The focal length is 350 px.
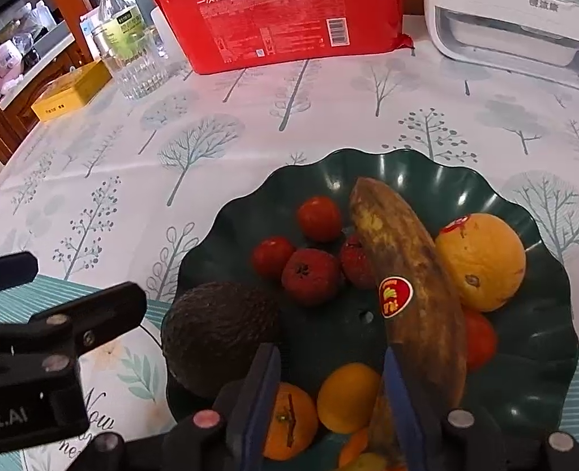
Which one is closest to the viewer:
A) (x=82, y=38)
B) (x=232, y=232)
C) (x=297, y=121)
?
(x=232, y=232)

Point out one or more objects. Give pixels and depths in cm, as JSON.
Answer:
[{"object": "dark avocado", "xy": [218, 331], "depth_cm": 15.2}, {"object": "small orange", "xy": [351, 397], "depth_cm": 14.5}, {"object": "browned banana", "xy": [416, 270], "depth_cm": 14.1}, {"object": "dark green scalloped plate", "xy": [546, 325], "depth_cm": 14.6}]

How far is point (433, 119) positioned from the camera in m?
0.29

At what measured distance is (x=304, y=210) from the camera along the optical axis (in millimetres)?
224

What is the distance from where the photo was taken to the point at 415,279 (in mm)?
139

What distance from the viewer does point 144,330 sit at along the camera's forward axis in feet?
0.76

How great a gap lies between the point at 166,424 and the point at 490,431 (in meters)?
0.20

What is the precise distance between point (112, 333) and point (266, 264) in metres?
0.11

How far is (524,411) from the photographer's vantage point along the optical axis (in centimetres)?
12.6

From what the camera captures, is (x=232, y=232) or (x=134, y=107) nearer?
(x=232, y=232)

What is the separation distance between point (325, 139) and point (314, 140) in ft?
0.03

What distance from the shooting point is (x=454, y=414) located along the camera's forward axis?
0.07 m

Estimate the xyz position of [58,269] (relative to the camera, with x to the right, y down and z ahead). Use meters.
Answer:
(-0.241, 0.029, 0.298)

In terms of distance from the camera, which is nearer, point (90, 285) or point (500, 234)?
point (500, 234)

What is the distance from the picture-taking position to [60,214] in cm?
35.0

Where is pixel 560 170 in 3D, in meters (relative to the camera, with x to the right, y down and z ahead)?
(0.225, -0.060, 0.222)

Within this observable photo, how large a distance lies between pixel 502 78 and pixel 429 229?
249mm

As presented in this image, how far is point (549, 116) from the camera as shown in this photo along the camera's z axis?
262 mm
